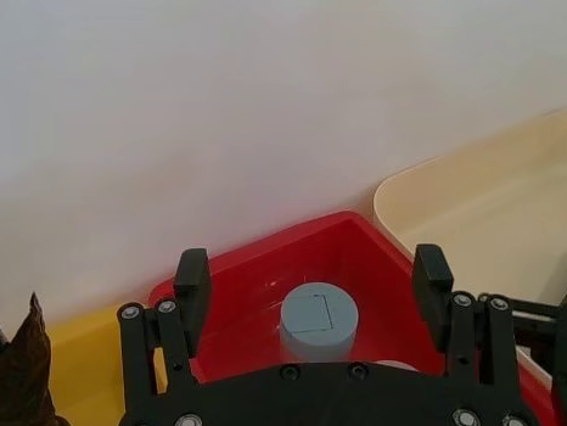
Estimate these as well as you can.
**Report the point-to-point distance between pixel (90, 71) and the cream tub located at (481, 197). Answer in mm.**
~413 millimeters.

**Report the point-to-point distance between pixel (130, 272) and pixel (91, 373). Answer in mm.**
~75 millimeters.

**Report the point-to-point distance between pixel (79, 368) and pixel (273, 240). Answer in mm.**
~165 millimeters.

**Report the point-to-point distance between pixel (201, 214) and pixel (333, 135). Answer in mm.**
~118 millimeters.

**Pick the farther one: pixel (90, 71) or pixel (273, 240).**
Pixel (273, 240).

